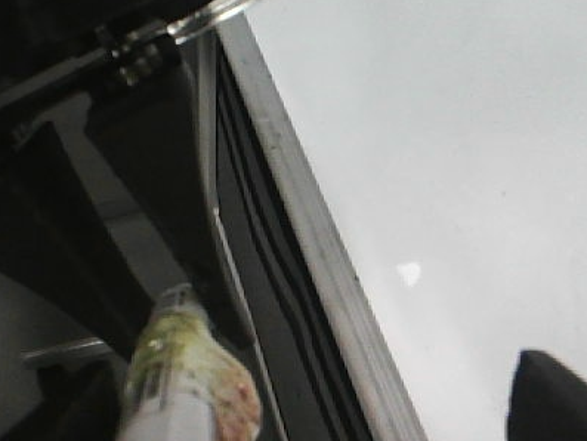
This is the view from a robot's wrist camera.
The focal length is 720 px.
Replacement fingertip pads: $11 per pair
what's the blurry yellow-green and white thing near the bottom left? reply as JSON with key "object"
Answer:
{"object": "blurry rounded cylindrical item, maybe a marker or small bottle"}
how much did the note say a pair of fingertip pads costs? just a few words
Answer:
$11 per pair
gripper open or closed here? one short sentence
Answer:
It's at least partly open, with a gap visible between the two dark fingers.
From the camera, how far is the point at [59, 42], in millimetres?
Answer:
134 millimetres
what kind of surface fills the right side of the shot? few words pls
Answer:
Smooth white panel with grey edging
Tell which is farther away: the point at [429, 157] or the spot at [170, 435].
Answer:
the point at [429, 157]
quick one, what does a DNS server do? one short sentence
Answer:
It translates domain names into IP addresses.
Estimate the distance from the camera to the point at [402, 338]. (Unit: millimetres)
Answer:
290 millimetres
Tell me whether the point at [129, 210] is closer to the camera than the point at [407, 284]. (Y/N)
Answer:
Y
